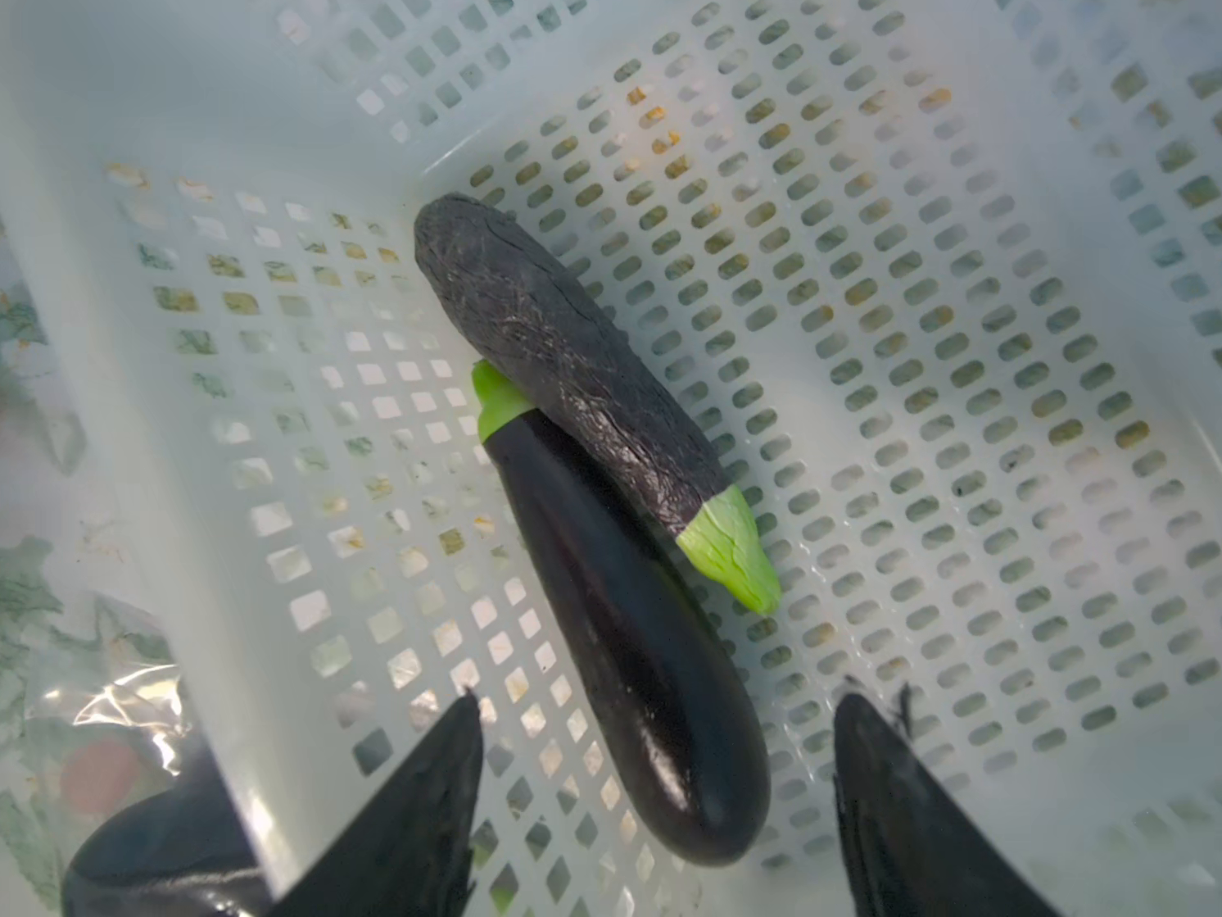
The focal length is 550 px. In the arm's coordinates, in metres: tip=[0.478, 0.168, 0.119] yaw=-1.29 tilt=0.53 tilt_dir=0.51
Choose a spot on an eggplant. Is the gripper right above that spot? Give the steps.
Eggplant: pixel (663, 689)
Spot straight below the gripper: (677, 609)
Offset right in the picture ≈ -0.003 m
Offset up in the picture ≈ -0.019 m
Picture right, in the arm's axes = (cos(yaw), sin(yaw)) = (cos(-1.29), sin(-1.29)) = (0.277, -0.961)
Picture up, in the arm's axes = (-sin(yaw), cos(yaw)) = (0.961, 0.277)
Move = offset right × picture right + offset up × picture up = -0.003 × (0.277, -0.961) + (-0.019) × (0.961, 0.277) = (-0.019, -0.002) m
New position = tip + move = (0.478, 0.168) + (-0.019, -0.002) = (0.459, 0.166) m
Distance to move = √((-0.019)² + (-0.002)²) = 0.019 m
Lined up (within 0.02 m)? 0.019 < 0.02, so yes
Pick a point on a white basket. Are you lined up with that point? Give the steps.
White basket: pixel (975, 208)
Spot straight below the gripper: (677, 609)
Offset right in the picture ≈ 0.095 m
Offset up in the picture ≈ 0.119 m
Picture right, in the arm's axes = (cos(yaw), sin(yaw)) = (cos(-1.29), sin(-1.29)) = (0.277, -0.961)
Picture up, in the arm's axes = (-sin(yaw), cos(yaw)) = (0.961, 0.277)
Move = offset right × picture right + offset up × picture up = 0.095 × (0.277, -0.961) + 0.119 × (0.961, 0.277) = (0.141, -0.058) m
New position = tip + move = (0.478, 0.168) + (0.141, -0.058) = (0.619, 0.110) m
Distance to move = √(0.141² + (-0.058)²) = 0.152 m
Lined up (within 0.02 m)? 0.152 ≥ 0.02, so no
